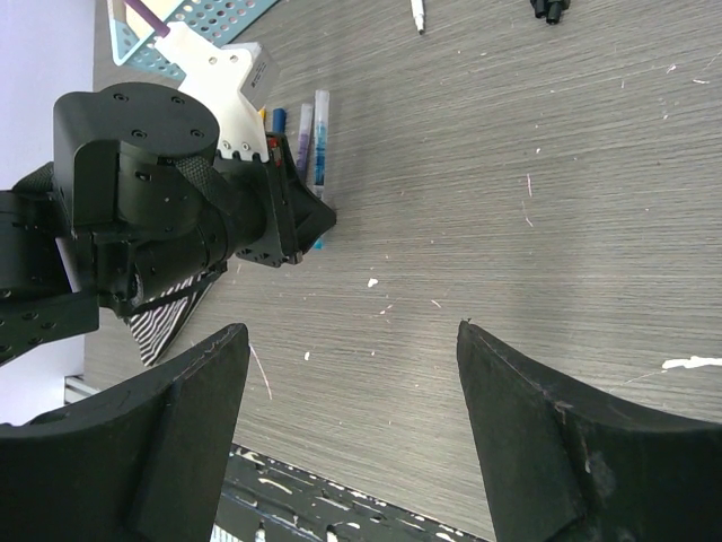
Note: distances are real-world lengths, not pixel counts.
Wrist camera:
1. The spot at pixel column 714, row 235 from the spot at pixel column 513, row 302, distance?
It comes to 4.8 in.
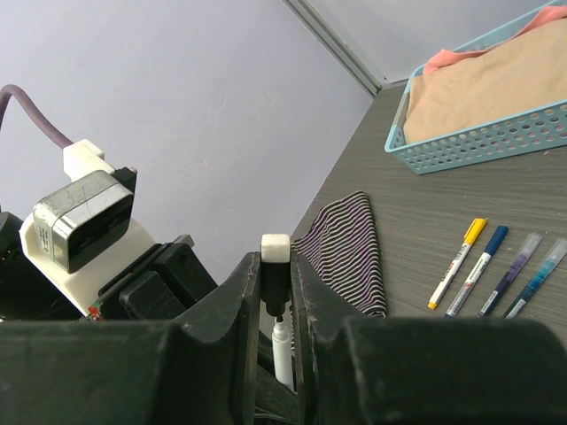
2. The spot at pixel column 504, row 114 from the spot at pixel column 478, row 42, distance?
It comes to 7.3 in.
